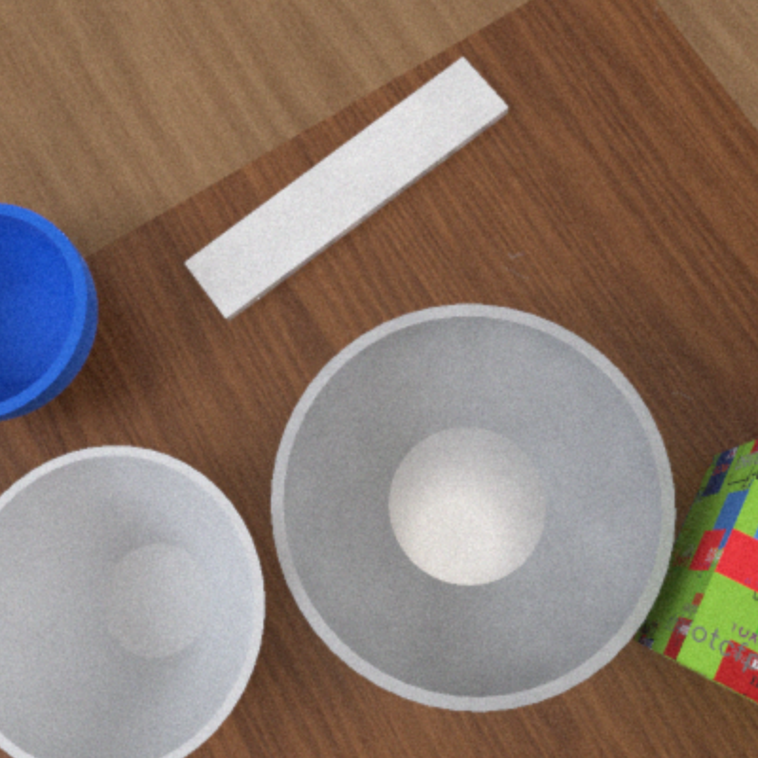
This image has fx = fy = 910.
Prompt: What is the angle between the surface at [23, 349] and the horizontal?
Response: ~0°

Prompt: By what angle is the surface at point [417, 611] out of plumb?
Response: ~49°

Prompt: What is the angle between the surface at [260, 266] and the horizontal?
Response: ~0°

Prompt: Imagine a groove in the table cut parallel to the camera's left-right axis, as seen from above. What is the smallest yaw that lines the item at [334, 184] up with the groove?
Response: ~37°

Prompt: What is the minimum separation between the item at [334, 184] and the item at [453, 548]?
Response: ~5.9cm

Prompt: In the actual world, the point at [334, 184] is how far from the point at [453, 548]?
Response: ~14.7cm

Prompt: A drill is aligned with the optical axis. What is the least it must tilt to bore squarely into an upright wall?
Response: ~78°

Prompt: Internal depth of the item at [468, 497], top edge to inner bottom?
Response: ~4.1cm

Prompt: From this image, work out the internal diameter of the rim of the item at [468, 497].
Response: ~11.8cm

